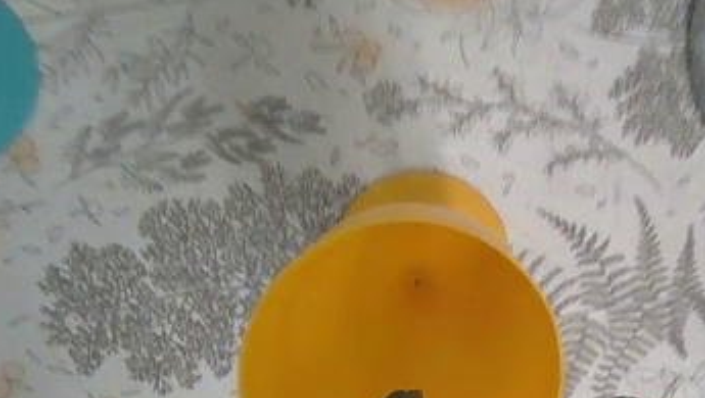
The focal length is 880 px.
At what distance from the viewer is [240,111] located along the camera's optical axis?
1.260 feet

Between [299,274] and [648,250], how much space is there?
0.20m

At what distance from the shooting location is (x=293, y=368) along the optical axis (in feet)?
0.78

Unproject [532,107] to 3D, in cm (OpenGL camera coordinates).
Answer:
(7.6, 3.9, -37.1)

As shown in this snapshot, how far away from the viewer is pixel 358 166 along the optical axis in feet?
1.25

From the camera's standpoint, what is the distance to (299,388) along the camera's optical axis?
0.779ft

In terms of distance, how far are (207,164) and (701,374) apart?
0.777 ft

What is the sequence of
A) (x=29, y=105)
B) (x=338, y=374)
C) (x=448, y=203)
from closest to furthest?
(x=338, y=374), (x=448, y=203), (x=29, y=105)

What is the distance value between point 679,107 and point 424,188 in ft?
0.38

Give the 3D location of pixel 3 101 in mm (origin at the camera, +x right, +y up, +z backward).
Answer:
(-136, 37, -392)

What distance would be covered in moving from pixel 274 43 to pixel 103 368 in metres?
0.16

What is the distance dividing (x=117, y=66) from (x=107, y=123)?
2.4cm

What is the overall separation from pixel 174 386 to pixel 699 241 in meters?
0.24

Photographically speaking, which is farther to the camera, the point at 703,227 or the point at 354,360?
the point at 703,227

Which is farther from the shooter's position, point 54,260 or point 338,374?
point 54,260

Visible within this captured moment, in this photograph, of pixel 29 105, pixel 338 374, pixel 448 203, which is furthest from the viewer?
pixel 29 105

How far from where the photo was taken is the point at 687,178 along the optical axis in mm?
368

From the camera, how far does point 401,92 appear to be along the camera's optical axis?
1.234ft

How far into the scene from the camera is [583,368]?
0.38m

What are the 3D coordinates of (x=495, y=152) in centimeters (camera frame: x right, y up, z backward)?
(6.1, 2.0, -37.5)

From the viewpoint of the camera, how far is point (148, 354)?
402 millimetres

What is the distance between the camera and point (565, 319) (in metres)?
0.38

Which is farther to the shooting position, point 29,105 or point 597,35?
point 29,105
